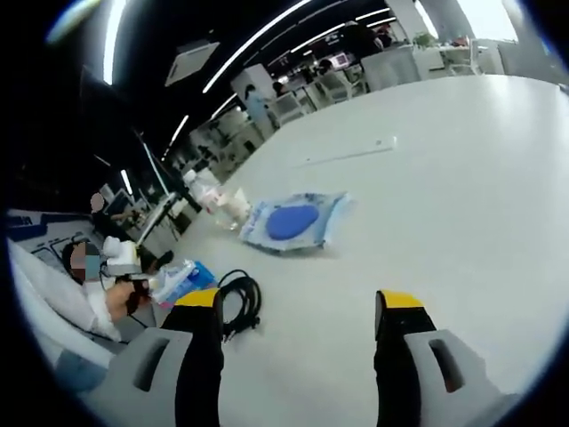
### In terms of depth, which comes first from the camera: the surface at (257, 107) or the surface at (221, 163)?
surface at (257, 107)

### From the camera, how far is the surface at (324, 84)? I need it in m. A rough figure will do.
2.4

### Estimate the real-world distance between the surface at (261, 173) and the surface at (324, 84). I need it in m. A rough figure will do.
2.6

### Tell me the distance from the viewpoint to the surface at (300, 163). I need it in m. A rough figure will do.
0.5

